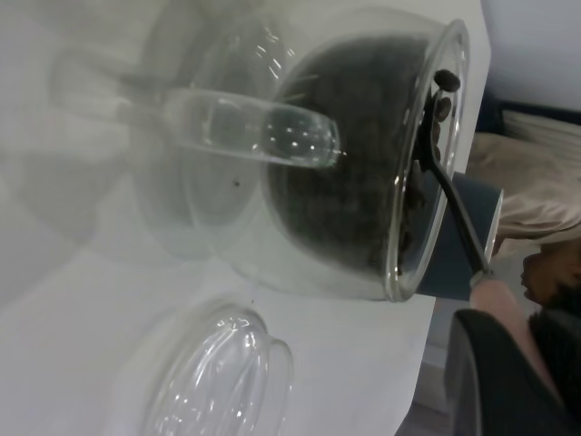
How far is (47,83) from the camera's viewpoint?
0.135 m

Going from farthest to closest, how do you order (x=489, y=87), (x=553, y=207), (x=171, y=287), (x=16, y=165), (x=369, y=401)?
1. (x=553, y=207)
2. (x=489, y=87)
3. (x=369, y=401)
4. (x=171, y=287)
5. (x=16, y=165)

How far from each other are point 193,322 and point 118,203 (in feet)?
0.235

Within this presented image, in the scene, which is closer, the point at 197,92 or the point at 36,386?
the point at 36,386

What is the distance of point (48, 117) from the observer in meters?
0.138

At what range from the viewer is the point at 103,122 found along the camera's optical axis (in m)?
0.154

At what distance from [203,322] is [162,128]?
88 mm

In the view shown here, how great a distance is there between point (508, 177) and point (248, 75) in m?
1.082

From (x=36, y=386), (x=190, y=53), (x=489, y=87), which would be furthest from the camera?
(x=489, y=87)

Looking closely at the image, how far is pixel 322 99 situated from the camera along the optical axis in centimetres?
16.0

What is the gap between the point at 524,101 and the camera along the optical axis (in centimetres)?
104.9

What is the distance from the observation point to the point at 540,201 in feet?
3.919

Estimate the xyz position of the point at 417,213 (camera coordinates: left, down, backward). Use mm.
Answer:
(-45, -4, -206)

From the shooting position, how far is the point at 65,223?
5.92 inches

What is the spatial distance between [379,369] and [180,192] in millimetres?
469

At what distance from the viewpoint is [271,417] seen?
1.075 feet

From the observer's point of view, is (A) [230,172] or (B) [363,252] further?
(A) [230,172]

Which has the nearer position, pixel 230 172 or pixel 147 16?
pixel 147 16

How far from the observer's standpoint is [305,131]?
14.5 cm

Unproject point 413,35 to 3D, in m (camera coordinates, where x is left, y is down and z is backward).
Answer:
(-0.034, -0.055, -0.164)

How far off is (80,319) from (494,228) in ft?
0.880

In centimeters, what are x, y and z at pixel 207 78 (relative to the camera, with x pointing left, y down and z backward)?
(3.1, -5.0, -19.1)

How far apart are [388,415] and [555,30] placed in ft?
1.847
